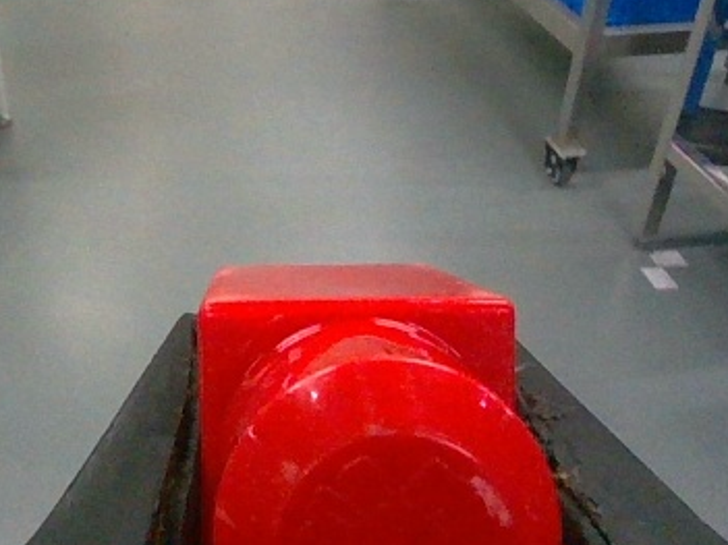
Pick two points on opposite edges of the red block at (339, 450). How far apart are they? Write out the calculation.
True size ≈ 3.1 cm
Endpoints: (200, 450), (540, 450)
Size in the image = 540 - 200 = 340 px
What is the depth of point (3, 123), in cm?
228.6
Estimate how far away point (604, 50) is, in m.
1.87
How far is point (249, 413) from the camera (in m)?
0.07
